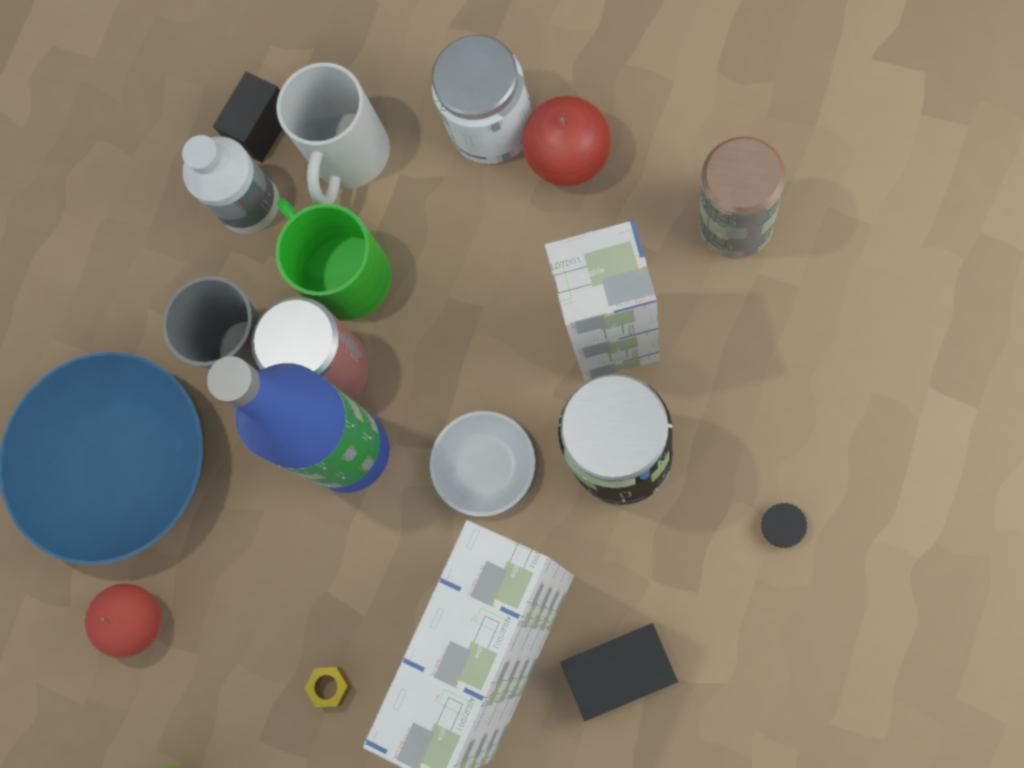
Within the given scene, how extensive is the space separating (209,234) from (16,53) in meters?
0.293

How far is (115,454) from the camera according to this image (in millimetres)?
1114

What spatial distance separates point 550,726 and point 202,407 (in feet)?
1.394

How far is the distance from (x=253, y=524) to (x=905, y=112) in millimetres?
691

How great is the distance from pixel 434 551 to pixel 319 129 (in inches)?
16.34

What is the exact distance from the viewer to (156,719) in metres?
1.061

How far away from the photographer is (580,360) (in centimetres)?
100.1

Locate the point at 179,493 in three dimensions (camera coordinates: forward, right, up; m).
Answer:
(1.084, -0.297, -0.098)

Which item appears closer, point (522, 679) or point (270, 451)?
point (270, 451)

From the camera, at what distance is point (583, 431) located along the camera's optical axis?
0.922m

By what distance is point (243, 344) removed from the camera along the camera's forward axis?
102.2 cm

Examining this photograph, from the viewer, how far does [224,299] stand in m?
1.076

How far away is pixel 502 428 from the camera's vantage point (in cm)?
106.7

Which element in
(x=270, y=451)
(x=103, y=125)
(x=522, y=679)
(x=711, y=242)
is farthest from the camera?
(x=103, y=125)

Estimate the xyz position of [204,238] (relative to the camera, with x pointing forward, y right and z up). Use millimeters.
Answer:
(1152, -292, 138)

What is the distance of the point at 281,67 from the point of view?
118.0 cm

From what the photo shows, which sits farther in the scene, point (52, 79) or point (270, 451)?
point (52, 79)
